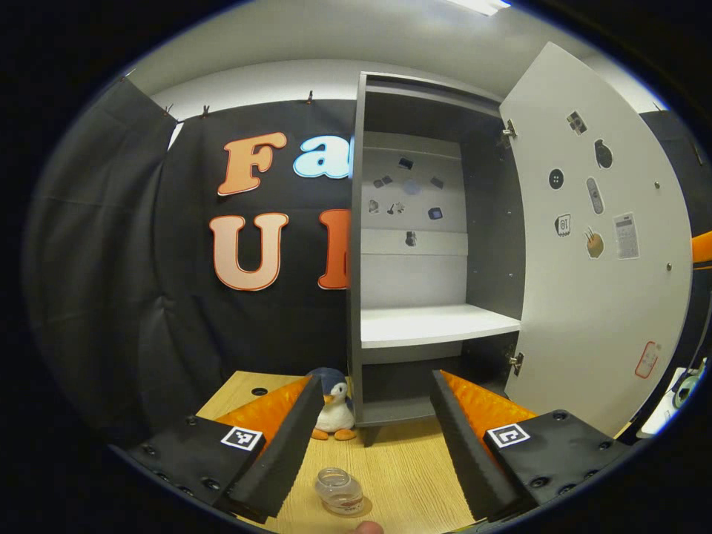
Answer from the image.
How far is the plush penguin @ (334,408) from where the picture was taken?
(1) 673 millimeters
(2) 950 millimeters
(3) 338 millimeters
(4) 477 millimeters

(4)

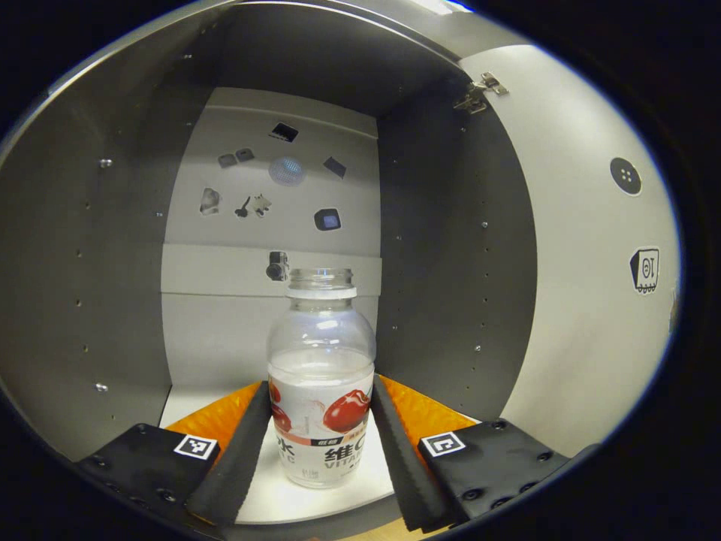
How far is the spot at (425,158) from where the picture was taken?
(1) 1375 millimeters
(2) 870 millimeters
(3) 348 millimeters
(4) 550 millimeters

(3)

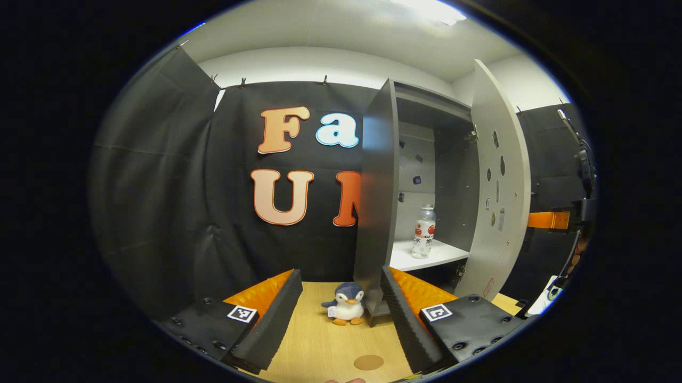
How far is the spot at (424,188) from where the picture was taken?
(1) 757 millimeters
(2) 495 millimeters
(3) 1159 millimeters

(1)

